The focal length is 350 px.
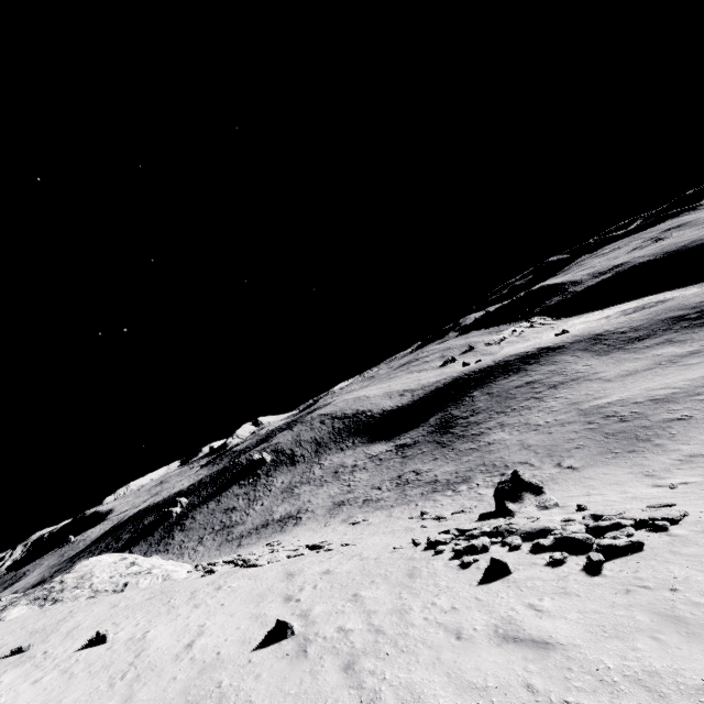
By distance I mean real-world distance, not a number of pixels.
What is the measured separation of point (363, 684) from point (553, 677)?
3.68 metres

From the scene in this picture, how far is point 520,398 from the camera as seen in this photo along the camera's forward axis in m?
51.1

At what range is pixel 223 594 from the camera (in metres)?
15.2

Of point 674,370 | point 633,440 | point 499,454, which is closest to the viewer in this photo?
point 633,440

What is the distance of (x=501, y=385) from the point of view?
2470 inches

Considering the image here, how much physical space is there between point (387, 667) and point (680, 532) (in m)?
9.68

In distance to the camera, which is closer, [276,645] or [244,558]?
[276,645]

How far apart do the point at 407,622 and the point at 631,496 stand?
49.4 ft

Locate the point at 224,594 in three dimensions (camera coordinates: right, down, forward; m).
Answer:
(-5.48, 10.46, 15.18)

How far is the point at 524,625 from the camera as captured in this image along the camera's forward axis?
8.02 meters

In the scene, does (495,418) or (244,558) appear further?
(495,418)

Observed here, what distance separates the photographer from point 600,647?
673 cm

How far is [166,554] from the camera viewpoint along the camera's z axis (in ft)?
211

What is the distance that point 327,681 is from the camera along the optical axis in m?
7.67

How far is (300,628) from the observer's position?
10391mm

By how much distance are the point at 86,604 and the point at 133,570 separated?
5.21 metres

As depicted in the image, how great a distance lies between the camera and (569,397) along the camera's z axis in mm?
42344

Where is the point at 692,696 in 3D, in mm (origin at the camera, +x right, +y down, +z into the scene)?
(5157, 5224, 5332)

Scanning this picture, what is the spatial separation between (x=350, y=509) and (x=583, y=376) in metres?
36.3

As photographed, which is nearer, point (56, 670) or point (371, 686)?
point (371, 686)

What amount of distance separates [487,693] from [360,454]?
6851 cm

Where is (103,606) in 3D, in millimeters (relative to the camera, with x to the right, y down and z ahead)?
(-11980, 12298, 17000)

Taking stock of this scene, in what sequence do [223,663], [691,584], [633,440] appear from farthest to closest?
1. [633,440]
2. [223,663]
3. [691,584]
